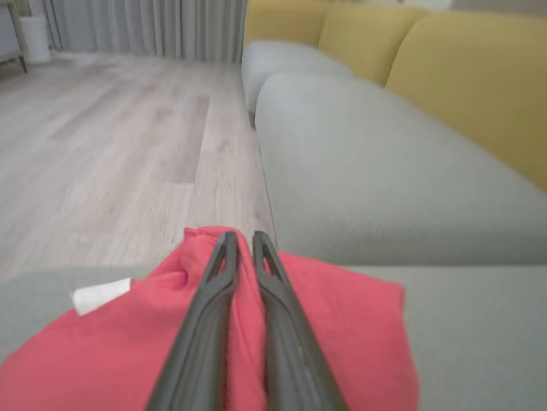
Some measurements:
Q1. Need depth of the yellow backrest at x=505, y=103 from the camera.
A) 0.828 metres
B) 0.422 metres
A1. A) 0.828 metres

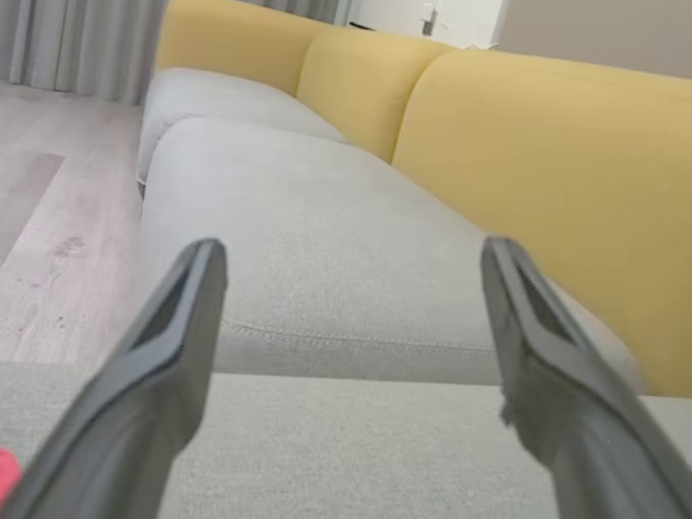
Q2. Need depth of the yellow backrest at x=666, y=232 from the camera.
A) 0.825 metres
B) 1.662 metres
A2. A) 0.825 metres

